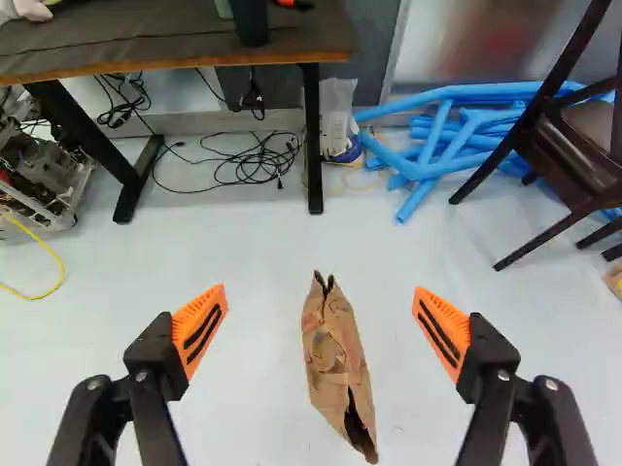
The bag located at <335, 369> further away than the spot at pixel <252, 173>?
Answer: No.
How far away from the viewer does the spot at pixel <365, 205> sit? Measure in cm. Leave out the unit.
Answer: 110.0
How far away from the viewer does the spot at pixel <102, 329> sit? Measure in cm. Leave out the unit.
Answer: 82.7
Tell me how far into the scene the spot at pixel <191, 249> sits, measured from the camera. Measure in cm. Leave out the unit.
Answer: 99.0
